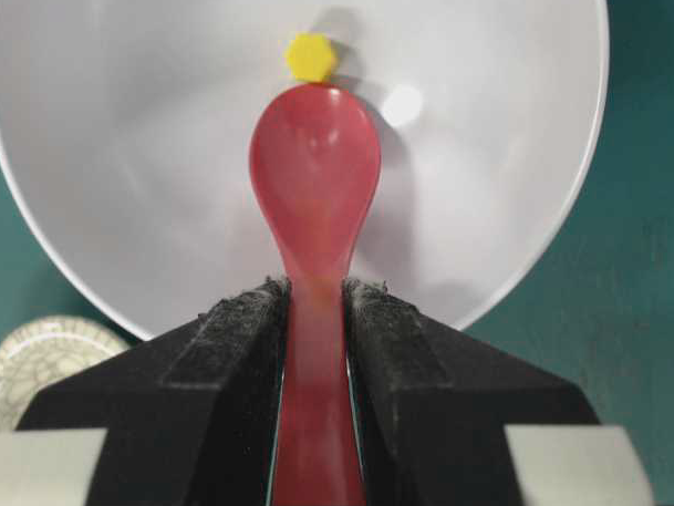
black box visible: no
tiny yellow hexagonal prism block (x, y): (308, 55)
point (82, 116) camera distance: 7.8 inches
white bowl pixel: (110, 153)
